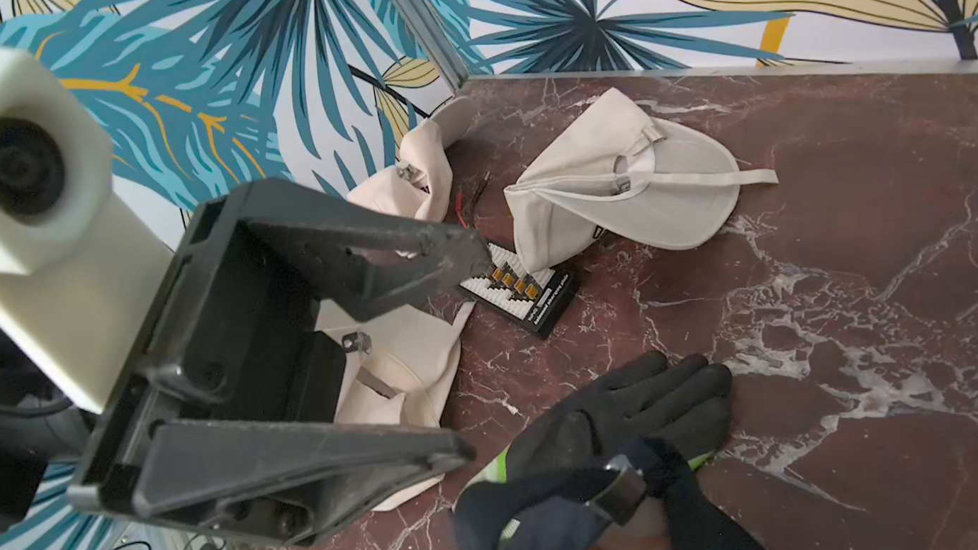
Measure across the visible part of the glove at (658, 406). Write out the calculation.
Physical span ≈ 15.1 cm
Edges: (537, 419), (727, 399)
Span in pixels = √((727 − 537)² + (419 − 399)²) = 191 px
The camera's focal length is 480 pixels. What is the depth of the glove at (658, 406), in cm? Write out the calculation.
Distance = focal length × physical span / span in pixels = 480 × 15.1 / 191 = 37.9 cm
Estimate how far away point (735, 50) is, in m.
0.520
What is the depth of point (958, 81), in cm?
37.7
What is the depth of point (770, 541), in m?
0.305
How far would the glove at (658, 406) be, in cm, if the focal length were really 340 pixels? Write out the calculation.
Distance = focal length × physical span / span in pixels = 340 × 15.1 / 191 = 26.9 cm
